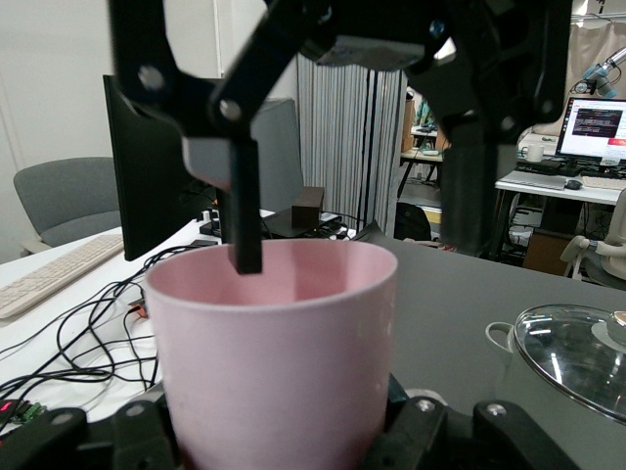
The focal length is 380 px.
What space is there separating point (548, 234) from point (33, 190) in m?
2.728

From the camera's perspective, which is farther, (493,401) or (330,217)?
(330,217)

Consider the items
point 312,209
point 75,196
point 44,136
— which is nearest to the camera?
point 312,209

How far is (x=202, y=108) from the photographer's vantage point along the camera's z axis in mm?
110

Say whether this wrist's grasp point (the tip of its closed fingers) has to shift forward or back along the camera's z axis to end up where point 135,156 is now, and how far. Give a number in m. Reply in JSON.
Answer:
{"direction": "forward", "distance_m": 0.501}

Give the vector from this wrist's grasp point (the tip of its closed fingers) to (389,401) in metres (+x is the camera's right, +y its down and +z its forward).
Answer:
(0.035, -0.009, -0.040)

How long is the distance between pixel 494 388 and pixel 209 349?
650mm

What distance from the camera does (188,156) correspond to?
113mm

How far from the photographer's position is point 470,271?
1000mm

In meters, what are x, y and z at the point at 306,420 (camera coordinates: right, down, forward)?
(-0.002, 0.043, 0.089)

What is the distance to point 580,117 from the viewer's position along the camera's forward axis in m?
2.096

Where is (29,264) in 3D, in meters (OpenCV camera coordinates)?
(-0.756, 0.068, 0.991)

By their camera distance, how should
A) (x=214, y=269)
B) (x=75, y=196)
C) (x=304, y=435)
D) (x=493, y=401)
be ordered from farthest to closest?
(x=75, y=196), (x=214, y=269), (x=493, y=401), (x=304, y=435)

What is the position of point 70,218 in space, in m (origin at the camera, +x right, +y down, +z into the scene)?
(-1.047, -0.086, 1.605)

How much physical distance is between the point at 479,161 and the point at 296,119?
250.9 centimetres

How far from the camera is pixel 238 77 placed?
110 mm

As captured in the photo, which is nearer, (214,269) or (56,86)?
(214,269)

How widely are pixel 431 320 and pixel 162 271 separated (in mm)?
752

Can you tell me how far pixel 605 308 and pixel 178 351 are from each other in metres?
1.023

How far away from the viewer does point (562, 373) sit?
44.5 cm

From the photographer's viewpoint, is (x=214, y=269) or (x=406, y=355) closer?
(x=214, y=269)

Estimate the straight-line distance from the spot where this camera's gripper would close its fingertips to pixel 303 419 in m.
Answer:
0.078

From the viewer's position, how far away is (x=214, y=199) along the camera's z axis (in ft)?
3.370

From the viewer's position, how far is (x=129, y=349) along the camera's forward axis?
2.266ft

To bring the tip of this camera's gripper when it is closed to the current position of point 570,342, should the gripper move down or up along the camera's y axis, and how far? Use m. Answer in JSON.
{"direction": "down", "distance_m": 0.073}

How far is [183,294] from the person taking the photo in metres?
0.119

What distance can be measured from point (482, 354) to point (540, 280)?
0.397m
